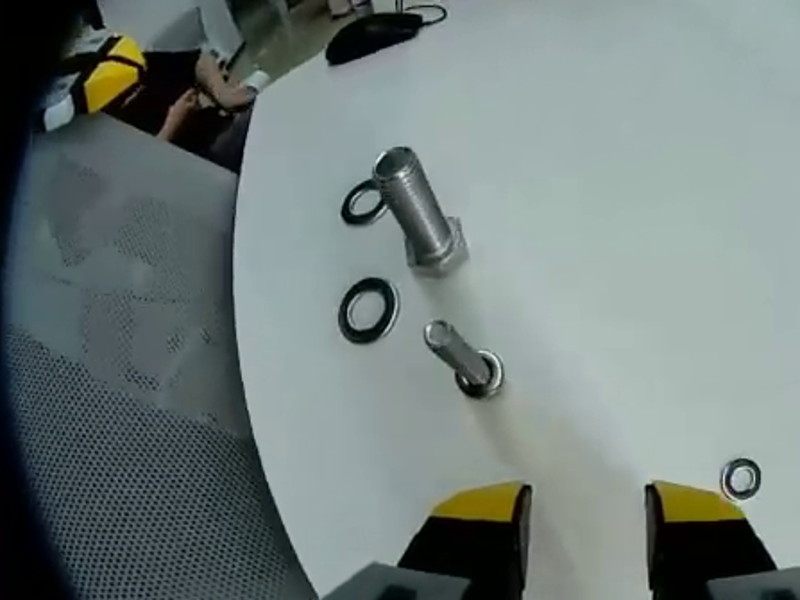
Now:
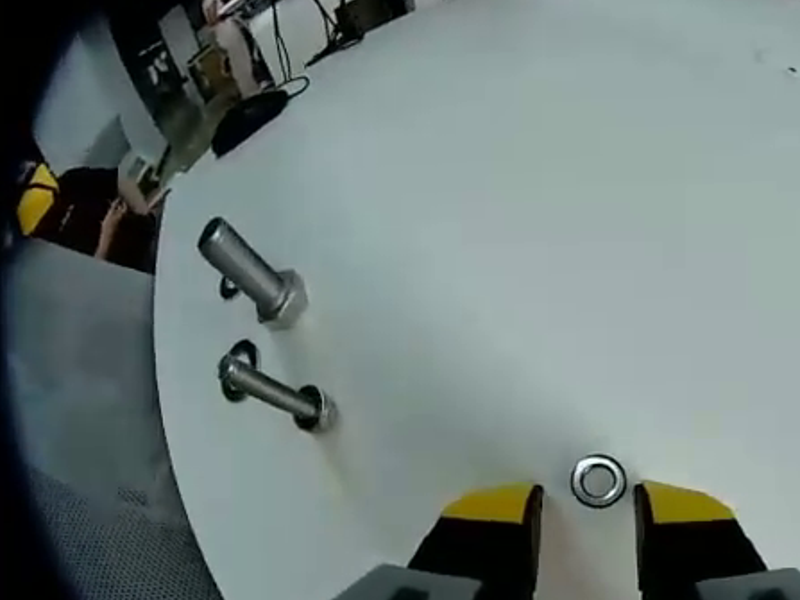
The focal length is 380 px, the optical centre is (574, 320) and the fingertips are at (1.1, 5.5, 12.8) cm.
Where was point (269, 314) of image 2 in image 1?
[425, 260]
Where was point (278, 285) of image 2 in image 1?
[444, 231]
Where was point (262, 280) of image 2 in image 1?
[430, 223]
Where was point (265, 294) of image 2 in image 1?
[429, 239]
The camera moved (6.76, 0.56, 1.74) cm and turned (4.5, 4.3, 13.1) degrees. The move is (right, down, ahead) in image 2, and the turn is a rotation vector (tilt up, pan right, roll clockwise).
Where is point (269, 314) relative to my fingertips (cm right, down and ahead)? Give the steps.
Same point in image 1: (425, 260)
Lens distortion: too large to triangulate
Depth by eye ≈ 14.5 cm
Right of the camera ≈ -15.4 cm
Down from the camera ≈ -0.3 cm
From the fingertips = (right, down, depth) − fingertips = (-15.4, -0.3, 14.5) − (1.1, 5.5, 12.8) = (-16.5, -5.8, 1.7) cm
Would closing now pinch that exact spot? no
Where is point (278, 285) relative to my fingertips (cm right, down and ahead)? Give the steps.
Same point in image 1: (444, 231)
Lens distortion: too large to triangulate
Depth by eye ≈ 14.4 cm
Right of the camera ≈ -14.6 cm
Down from the camera ≈ -1.7 cm
From the fingertips = (right, down, depth) − fingertips = (-14.6, -1.7, 14.4) − (1.1, 5.5, 12.8) = (-15.7, -7.2, 1.6) cm
Would closing now pinch that exact spot? no
